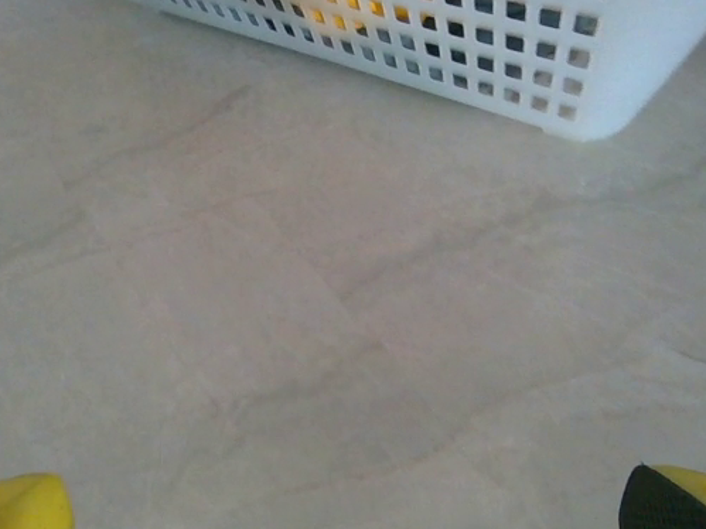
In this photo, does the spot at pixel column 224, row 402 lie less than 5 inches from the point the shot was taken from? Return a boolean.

False

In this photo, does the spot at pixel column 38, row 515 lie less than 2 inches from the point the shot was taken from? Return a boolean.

False

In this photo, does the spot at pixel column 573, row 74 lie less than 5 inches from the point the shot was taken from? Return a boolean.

False

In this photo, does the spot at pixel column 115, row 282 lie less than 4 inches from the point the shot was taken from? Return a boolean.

False

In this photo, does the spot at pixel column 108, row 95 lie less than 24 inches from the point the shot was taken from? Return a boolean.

True

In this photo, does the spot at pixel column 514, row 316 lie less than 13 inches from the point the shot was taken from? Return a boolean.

True

